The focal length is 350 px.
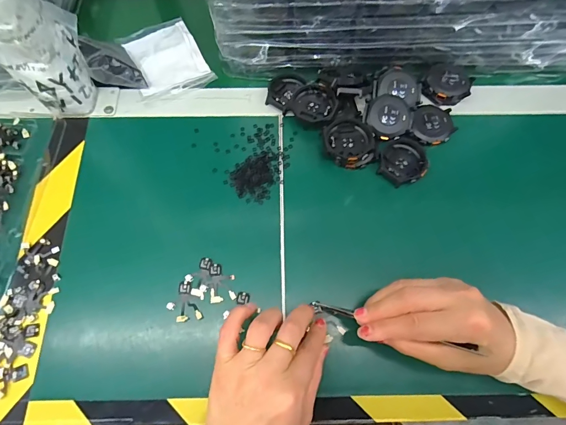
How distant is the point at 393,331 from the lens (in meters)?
0.254

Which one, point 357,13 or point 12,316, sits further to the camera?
point 357,13

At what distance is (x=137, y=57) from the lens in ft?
1.408

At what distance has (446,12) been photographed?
14.19 inches

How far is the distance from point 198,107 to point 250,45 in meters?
0.090

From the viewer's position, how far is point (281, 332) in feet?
0.842

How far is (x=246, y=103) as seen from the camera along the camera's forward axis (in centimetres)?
40.0

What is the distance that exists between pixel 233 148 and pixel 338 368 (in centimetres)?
24.1

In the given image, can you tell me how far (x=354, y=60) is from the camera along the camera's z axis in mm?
424

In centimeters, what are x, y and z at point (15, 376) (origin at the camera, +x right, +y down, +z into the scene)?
(-22.4, 13.7, 29.1)

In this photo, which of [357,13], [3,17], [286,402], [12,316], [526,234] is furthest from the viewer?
[526,234]

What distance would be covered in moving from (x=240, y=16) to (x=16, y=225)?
0.994ft

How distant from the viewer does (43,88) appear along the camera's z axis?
13.49 inches

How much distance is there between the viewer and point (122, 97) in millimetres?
401

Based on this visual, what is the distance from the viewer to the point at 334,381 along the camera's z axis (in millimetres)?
292

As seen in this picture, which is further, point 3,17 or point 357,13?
point 357,13

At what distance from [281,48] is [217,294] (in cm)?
27.7

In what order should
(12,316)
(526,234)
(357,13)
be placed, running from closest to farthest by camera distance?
(12,316)
(357,13)
(526,234)

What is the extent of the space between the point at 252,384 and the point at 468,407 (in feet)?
0.612

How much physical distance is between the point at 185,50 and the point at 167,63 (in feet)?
0.094

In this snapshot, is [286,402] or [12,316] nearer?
[286,402]

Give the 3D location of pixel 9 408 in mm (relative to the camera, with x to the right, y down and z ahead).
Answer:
(-223, 159, 283)

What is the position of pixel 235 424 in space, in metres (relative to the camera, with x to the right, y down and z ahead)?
(-0.033, 0.148, 0.242)
